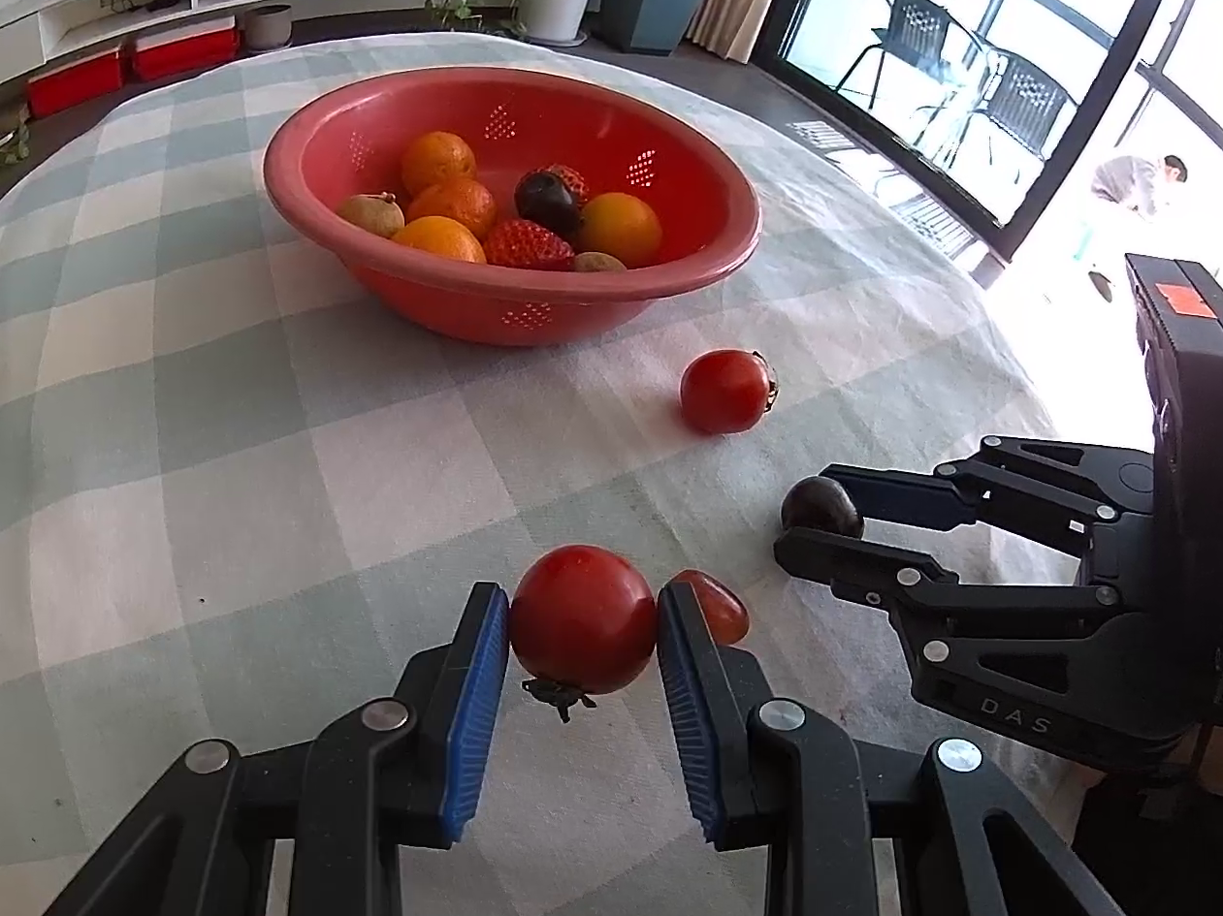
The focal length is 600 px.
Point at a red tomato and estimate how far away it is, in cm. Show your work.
Pixel: (731, 386)
Edge pixels: (680, 392), (776, 392)
Span in the image = 776 - 680 = 96 px
Physical span: about 3.7 cm
Depth = focal length * physical span / span in the image = 600 * 3.7 / 96 = 23.1 cm
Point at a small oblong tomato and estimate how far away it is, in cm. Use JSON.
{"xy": [721, 605], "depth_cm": 16.8}
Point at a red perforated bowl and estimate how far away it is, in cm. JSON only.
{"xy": [521, 119], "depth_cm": 29.4}
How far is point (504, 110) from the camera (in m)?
0.290
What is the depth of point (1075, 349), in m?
1.583
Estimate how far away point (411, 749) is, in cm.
7.3
